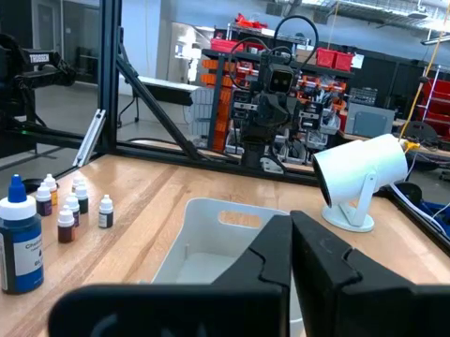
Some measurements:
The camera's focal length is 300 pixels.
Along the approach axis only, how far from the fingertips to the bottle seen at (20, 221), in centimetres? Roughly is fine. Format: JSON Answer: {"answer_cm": 15}
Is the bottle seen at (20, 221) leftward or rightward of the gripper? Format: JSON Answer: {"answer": "left"}
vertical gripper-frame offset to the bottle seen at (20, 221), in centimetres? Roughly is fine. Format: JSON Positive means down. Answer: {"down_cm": 9}
